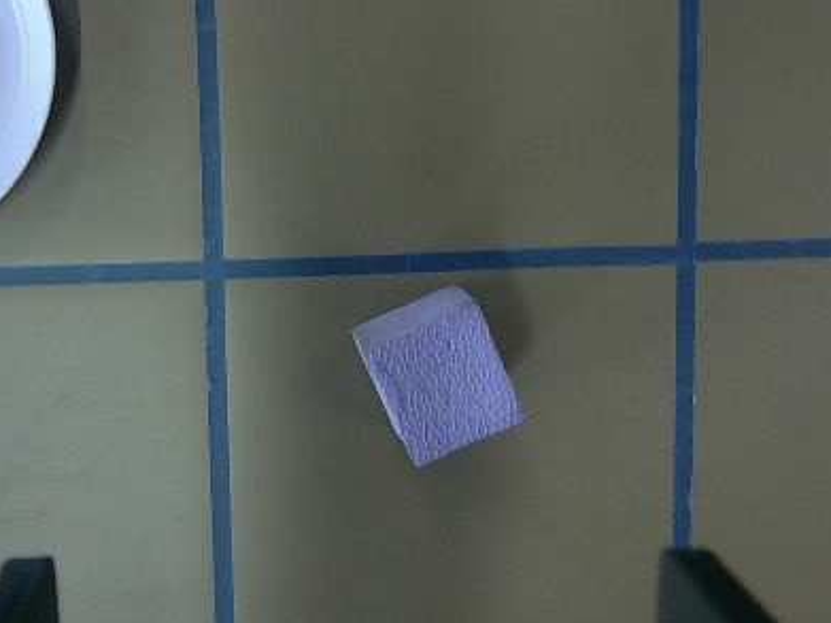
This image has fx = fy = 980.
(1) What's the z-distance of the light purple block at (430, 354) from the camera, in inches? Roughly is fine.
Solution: approximately 17in
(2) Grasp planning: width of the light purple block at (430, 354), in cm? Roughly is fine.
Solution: approximately 6cm
